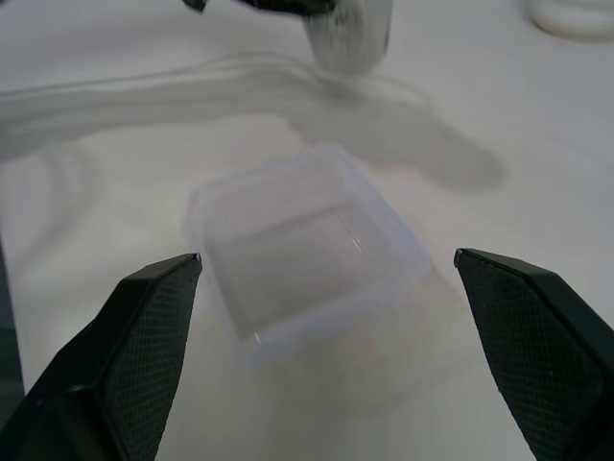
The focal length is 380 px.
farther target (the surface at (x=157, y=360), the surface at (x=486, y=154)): the surface at (x=486, y=154)
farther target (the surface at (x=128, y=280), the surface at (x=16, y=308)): the surface at (x=16, y=308)
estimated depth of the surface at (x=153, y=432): 6.9 cm
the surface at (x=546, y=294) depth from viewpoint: 6.9 cm
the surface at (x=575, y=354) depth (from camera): 6.1 cm
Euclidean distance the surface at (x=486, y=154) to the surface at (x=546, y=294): 26.7 cm
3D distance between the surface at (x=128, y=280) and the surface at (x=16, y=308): 20.9 cm
